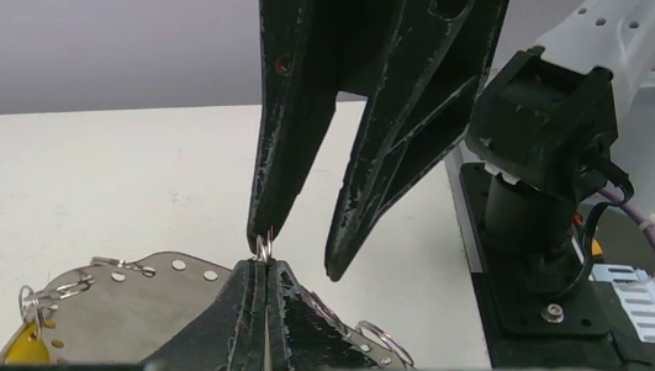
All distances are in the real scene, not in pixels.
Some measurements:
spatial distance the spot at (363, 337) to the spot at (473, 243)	5.2 inches
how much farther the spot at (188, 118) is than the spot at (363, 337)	9.8 inches
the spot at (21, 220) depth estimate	19.2 inches
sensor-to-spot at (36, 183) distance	20.9 inches
